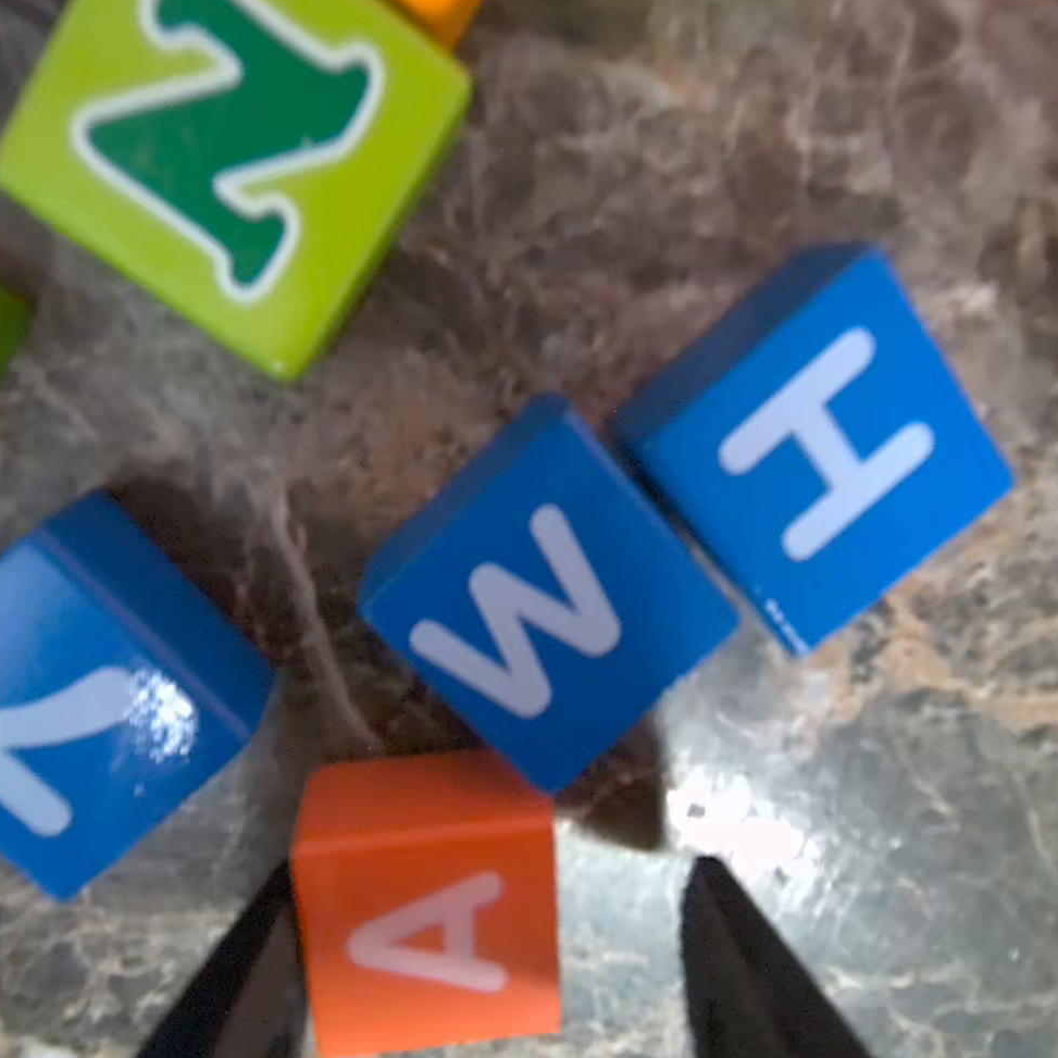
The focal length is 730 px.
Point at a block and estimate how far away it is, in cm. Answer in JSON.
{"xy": [431, 915], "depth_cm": 8.4}
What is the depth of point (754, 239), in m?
0.083
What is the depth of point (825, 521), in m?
0.076
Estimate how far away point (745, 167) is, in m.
0.081
